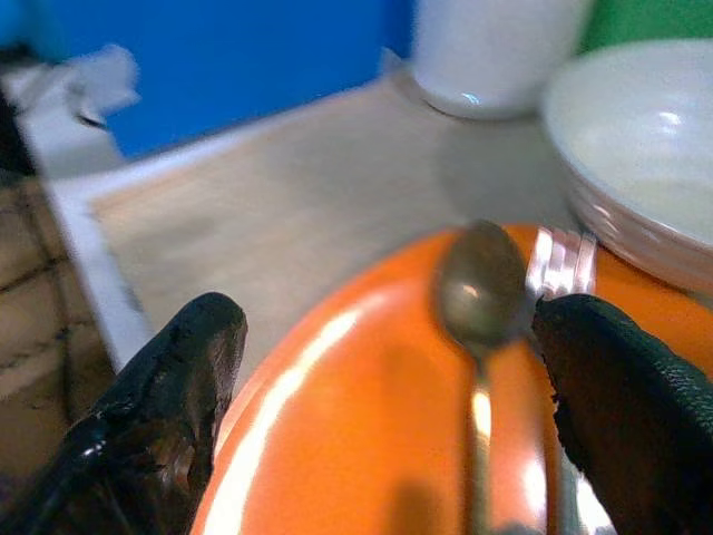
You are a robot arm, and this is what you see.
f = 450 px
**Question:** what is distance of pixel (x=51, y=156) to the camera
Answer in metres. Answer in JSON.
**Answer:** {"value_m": 0.30}

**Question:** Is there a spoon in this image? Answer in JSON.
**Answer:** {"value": true}

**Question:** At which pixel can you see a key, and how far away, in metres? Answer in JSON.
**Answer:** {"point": null, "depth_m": null}

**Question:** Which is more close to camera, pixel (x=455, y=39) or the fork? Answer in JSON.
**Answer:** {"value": "fork"}

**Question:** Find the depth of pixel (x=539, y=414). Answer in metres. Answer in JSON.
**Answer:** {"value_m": 0.16}

